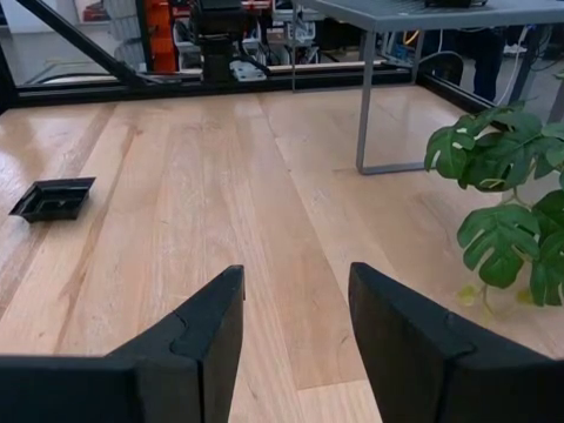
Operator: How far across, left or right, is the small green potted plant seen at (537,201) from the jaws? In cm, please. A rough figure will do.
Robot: 17 centimeters right
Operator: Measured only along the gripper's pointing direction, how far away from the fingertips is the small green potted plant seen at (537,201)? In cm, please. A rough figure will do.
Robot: 14 centimeters
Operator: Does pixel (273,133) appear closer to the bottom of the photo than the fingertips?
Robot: no
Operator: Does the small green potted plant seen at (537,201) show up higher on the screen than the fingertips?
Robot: yes
